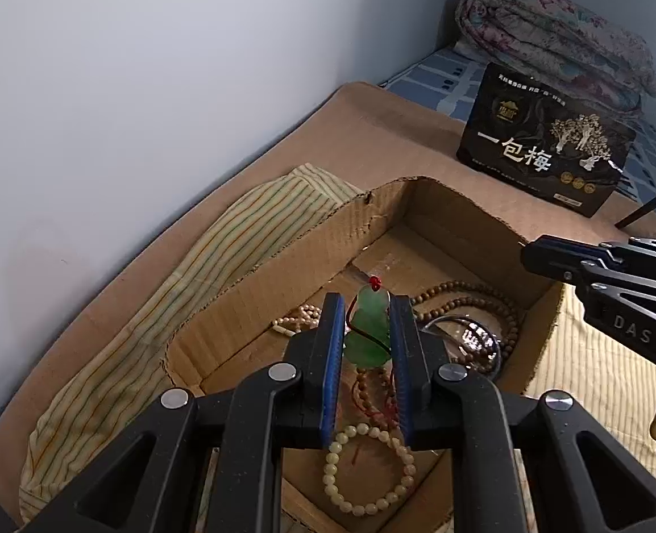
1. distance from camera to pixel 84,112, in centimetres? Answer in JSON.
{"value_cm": 19.3}
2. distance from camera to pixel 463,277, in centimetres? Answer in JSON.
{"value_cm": 30.1}
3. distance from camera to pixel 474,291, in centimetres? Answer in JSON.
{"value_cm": 29.1}
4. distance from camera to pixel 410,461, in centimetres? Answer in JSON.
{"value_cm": 19.7}
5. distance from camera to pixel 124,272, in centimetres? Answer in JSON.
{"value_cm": 27.6}
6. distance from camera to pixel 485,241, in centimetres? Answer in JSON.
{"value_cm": 28.4}
